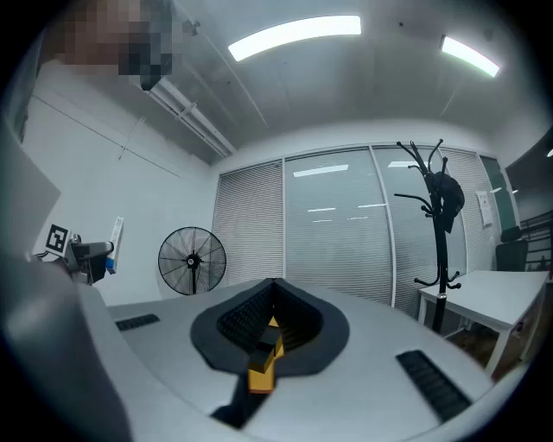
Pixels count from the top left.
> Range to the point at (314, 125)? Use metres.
1.562 m
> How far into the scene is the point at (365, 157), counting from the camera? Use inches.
49.2 in
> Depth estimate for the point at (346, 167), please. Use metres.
1.309 m
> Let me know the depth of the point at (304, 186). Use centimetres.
143.3 cm
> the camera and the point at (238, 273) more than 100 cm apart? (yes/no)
Yes
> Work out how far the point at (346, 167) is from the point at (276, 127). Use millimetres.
1228 mm
